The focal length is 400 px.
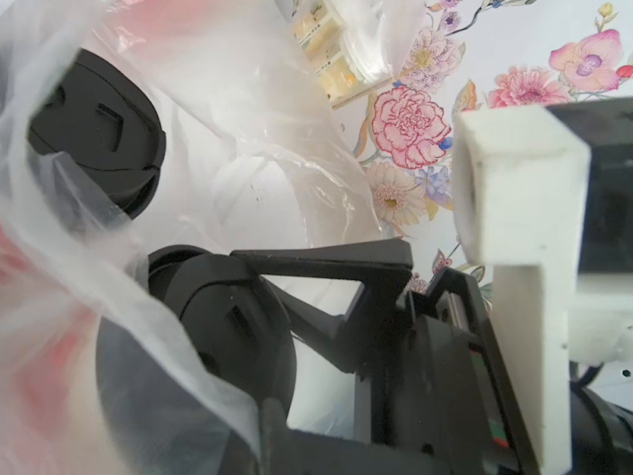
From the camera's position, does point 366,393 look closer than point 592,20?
Yes

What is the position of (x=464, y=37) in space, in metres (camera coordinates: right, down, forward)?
(0.254, -0.330, 0.716)

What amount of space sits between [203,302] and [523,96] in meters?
0.709

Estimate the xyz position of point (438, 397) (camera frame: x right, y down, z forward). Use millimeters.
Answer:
(33, 42, 125)

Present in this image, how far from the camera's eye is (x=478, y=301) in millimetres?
164

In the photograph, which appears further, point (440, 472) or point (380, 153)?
point (380, 153)

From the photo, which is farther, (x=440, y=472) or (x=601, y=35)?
(x=601, y=35)

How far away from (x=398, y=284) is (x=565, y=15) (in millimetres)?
686

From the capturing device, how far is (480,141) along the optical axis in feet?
0.294

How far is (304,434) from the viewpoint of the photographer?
0.358 ft

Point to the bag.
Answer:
(78, 283)

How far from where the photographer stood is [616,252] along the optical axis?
83 millimetres

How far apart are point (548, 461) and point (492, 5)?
0.747 metres

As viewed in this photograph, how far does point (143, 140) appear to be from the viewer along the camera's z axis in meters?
0.159

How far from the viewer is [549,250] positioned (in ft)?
0.285

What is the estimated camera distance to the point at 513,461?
0.383 feet

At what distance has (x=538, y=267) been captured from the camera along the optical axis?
90mm

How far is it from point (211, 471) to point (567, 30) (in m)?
0.774
